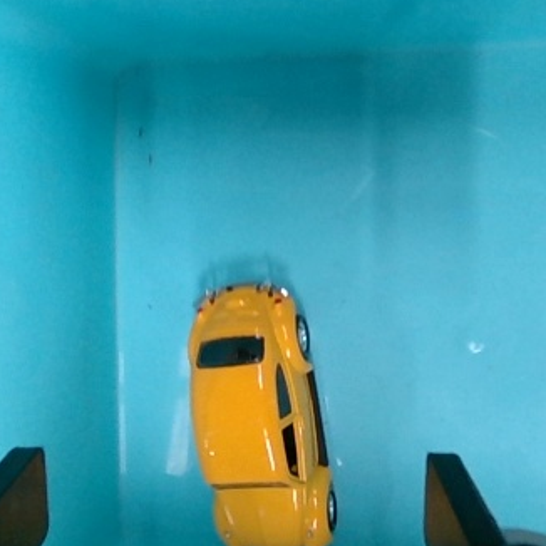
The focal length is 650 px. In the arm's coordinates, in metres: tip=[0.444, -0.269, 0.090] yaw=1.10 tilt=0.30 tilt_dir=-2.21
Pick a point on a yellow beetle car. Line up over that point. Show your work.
Yellow beetle car: at (255, 404)
Going straight down, the gripper lands at: (326, 366)
Offset right in the image ~ -0.018 m
Offset up in the image ~ -0.007 m
Image right, in the arm's axes = (cos(yaw), sin(yaw)) = (cos(1.10), sin(1.10)) = (0.454, 0.891)
Image up, in the arm's axes = (-sin(yaw), cos(yaw)) = (-0.891, 0.454)
Move = offset right * image right + offset up * image up = -0.018 * (0.454, 0.891) + (-0.007) * (-0.891, 0.454) = (-0.002, -0.019) m
Goal = tip + move = (0.444, -0.269) + (-0.002, -0.019) = (0.442, -0.288) m
Distance to move = sqrt((-0.002)**2 + (-0.019)**2) = 0.019 m
Lined up to begin with (within 0.02 m)? 0.019 < 0.02, so yes
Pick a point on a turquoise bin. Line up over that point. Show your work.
Turquoise bin: at (504, 128)
Going straight down, the gripper lands at: (326, 366)
Offset right in the image ~ 0.067 m
Offset up in the image ~ 0.091 m
Image right, in the arm's axes = (cos(yaw), sin(yaw)) = (cos(1.10), sin(1.10)) = (0.454, 0.891)
Image up, in the arm's axes = (-sin(yaw), cos(yaw)) = (-0.891, 0.454)
Move = offset right * image right + offset up * image up = 0.067 * (0.454, 0.891) + 0.091 * (-0.891, 0.454) = (-0.051, 0.101) m
Goal = tip + move = (0.444, -0.269) + (-0.051, 0.101) = (0.393, -0.168) m
Distance to move = sqrt((-0.051)**2 + 0.101**2) = 0.113 m
Lined up to begin with (within 0.02 m)? 0.113 >= 0.02, so no
